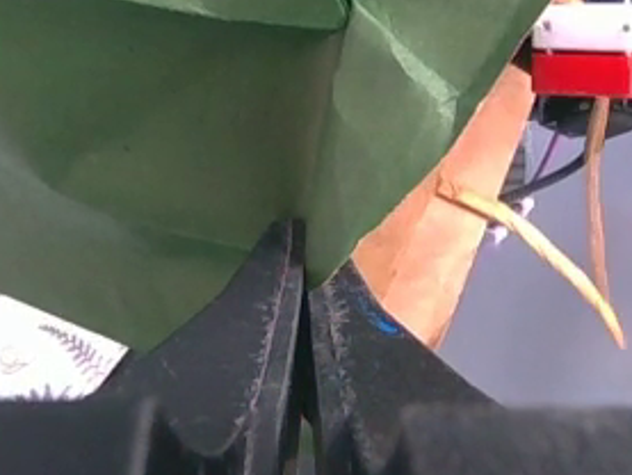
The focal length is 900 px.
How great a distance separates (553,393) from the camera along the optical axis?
632 mm

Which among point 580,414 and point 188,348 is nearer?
point 580,414

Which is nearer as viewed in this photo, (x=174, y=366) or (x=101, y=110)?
(x=174, y=366)

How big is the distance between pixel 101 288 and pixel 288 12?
2.84 inches

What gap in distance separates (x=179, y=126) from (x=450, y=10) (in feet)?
0.143

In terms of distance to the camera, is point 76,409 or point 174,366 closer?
point 76,409

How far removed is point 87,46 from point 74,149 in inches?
0.81

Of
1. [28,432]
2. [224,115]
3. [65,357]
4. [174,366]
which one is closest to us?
[28,432]

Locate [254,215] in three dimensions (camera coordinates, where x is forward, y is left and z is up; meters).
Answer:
(0.138, 0.009, 0.004)

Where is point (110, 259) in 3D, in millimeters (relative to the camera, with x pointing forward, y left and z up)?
(159, 36, -4)

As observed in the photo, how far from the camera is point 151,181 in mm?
139

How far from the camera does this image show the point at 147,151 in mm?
136

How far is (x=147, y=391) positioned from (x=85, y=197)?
71 mm

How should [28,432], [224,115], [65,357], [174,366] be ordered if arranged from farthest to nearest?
[65,357]
[224,115]
[174,366]
[28,432]

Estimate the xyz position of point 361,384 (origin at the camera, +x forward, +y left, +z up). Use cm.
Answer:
(8.4, -0.4, -1.3)

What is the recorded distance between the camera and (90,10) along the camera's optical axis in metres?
0.119

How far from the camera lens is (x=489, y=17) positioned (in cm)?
11.5

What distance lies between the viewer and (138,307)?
0.531 feet

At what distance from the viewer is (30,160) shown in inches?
5.65

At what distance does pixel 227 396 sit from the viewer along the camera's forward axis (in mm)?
80

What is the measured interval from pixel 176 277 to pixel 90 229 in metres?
0.017

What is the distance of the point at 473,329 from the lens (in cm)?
56.4
